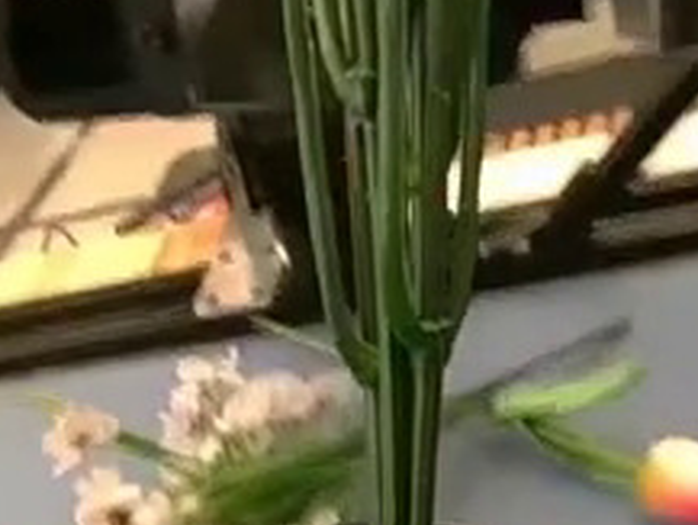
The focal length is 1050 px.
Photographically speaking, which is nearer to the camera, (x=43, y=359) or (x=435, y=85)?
(x=435, y=85)

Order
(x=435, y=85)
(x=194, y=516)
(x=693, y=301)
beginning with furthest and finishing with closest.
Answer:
(x=693, y=301)
(x=194, y=516)
(x=435, y=85)

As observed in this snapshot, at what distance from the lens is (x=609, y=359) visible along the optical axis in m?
0.538

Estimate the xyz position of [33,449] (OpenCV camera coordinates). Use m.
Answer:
(-0.186, 0.110, 0.600)

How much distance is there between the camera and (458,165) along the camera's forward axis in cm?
10.2

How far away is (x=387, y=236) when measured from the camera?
0.099 meters

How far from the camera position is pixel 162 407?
60.4 centimetres

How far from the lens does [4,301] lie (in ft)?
2.491

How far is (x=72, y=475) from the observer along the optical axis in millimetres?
567

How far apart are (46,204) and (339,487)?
293.9 centimetres

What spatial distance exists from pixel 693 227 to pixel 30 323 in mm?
438

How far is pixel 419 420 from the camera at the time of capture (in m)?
0.100

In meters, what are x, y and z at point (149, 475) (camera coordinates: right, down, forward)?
(-0.100, 0.106, 0.511)

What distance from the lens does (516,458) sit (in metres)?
0.489

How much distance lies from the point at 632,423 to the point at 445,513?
9.9 cm

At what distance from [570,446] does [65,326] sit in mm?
374

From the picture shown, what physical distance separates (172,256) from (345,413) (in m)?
0.284

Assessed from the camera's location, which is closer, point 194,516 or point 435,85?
point 435,85

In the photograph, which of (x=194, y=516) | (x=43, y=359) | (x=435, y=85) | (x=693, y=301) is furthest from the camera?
(x=43, y=359)

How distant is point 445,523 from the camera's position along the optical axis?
1.528 ft

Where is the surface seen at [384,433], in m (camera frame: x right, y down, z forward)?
(0.003, 0.017, 0.101)

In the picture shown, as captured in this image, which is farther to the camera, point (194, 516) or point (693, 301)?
point (693, 301)

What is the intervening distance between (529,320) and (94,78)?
0.422 m
